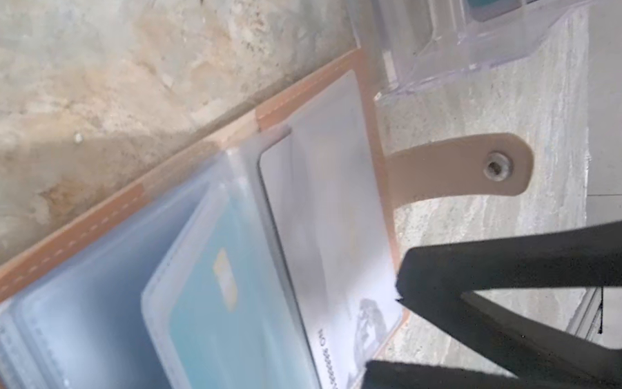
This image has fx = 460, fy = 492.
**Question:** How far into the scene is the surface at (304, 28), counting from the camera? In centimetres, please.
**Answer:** 14.8 cm

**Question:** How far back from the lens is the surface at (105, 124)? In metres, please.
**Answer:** 0.091 m

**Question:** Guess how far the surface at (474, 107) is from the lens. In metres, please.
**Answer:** 0.277 m

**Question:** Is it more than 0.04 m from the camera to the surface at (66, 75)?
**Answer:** yes

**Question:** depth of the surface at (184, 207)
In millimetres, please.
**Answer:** 107 mm

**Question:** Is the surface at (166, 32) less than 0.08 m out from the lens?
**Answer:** no

